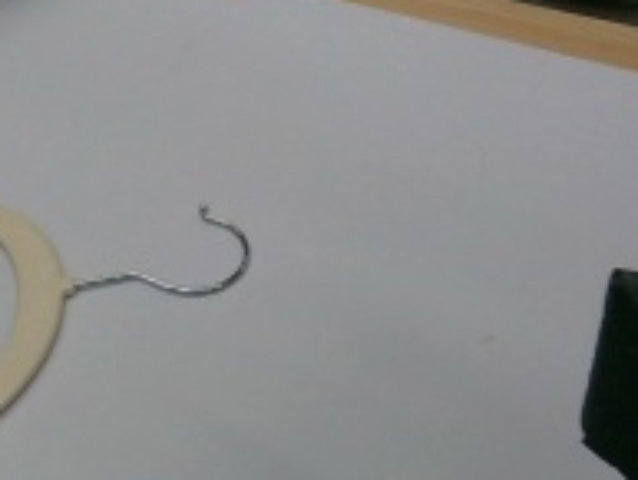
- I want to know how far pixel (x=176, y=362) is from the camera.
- Approximately 265 mm
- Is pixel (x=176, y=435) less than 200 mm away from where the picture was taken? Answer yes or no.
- No
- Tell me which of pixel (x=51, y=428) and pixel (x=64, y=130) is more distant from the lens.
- Pixel (x=64, y=130)
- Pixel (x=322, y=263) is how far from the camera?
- Approximately 309 mm
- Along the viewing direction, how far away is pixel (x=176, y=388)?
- Approximately 256 mm
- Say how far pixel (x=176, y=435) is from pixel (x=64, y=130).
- Approximately 200 mm
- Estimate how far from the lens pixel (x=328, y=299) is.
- Approximately 293 mm
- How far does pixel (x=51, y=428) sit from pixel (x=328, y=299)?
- Approximately 118 mm
